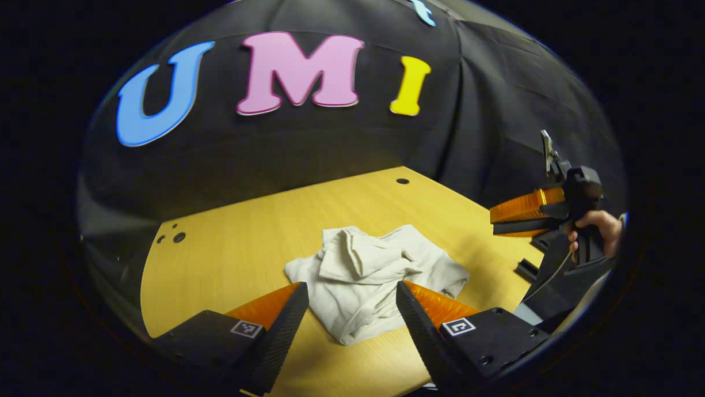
> Is the camera more than 0.84 m away from the spot at (262,122)? (yes/no)
no
> What's the camera depth reading for the spot at (267,136)?
approximately 0.394 m
> How far would I have to move to get from the spot at (221,161) to the spot at (309,322) in a straight line?
approximately 0.443 m
> From the camera, how far is the spot at (474,199)?
approximately 0.791 m
> From the camera's viewpoint, is the spot at (273,121) closer in than the spot at (309,322)? (yes/no)
no
> Checking: how far is the spot at (262,122) from the spot at (474,199)?
approximately 0.958 m
> what is distance of the spot at (279,123) to the camera
approximately 0.385 m
> What distance is there between the spot at (279,123) and the spot at (273,121)?
approximately 0.017 m
